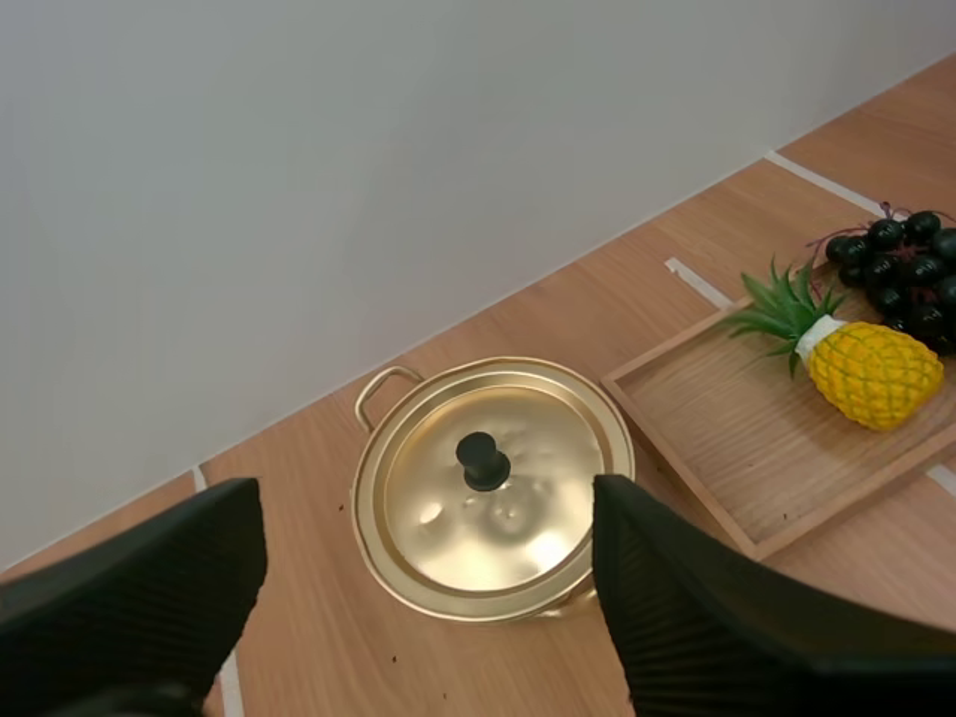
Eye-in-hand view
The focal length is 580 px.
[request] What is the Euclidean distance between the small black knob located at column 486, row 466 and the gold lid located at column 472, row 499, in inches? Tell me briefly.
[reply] 1.0 inches
